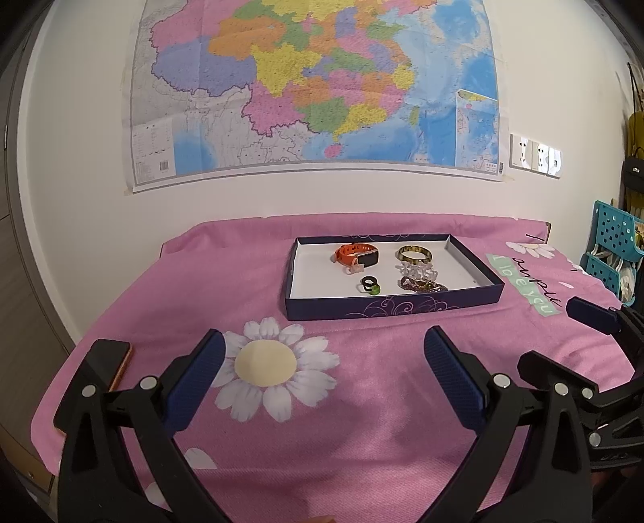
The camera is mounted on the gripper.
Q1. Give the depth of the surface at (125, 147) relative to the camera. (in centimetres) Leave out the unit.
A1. 42.5

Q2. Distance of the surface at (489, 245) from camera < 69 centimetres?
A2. Yes.

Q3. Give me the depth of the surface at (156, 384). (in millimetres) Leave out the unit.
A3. 61

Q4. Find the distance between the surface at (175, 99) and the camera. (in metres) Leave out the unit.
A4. 0.392

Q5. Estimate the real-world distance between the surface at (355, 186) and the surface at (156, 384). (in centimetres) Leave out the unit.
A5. 49.6

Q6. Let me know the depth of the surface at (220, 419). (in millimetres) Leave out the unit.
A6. 163

